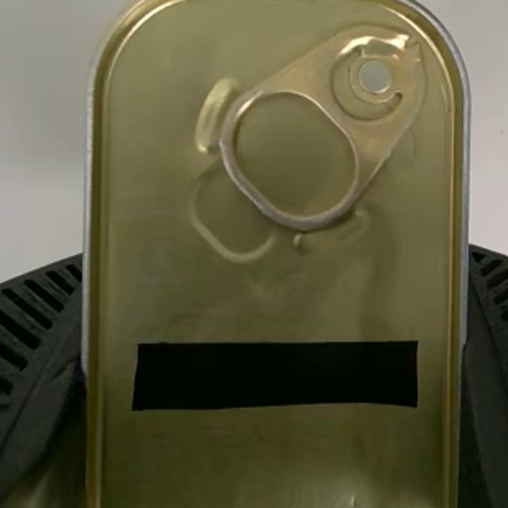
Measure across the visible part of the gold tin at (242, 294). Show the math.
Real size ≈ 5.5 cm
Edge pixels: (86, 294), (464, 294)
Size in pixels = 464 - 86 = 378 px
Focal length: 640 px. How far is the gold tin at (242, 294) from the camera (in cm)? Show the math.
Distance = focal length × real size / size in pixels = 640 × 5.5 / 378 = 9.3 cm
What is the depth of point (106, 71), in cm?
9.1
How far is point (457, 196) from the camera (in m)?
0.10
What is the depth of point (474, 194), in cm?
27.8
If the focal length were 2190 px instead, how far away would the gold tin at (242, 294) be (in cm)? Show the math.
Distance = focal length × real size / size in pixels = 2190 × 5.5 / 378 = 31.9 cm
